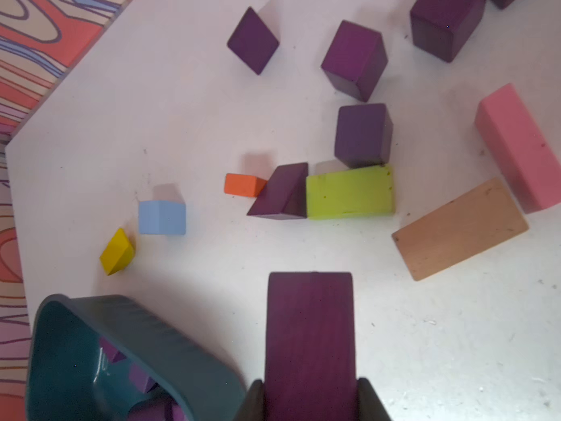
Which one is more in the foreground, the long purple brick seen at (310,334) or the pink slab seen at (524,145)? long purple brick
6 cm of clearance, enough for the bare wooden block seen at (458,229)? yes
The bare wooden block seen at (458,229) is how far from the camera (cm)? 14.8
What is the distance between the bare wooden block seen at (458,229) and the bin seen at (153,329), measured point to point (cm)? 26.8
